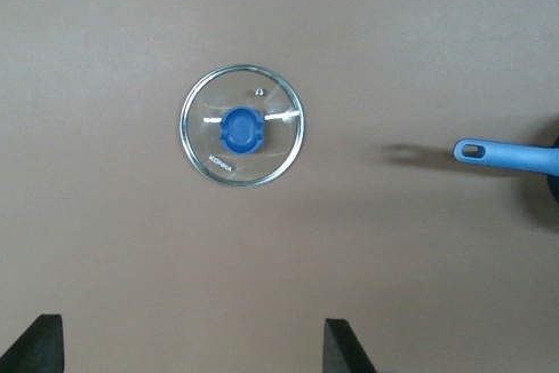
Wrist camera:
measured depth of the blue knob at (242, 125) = 0.571 m
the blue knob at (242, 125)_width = 0.053 m
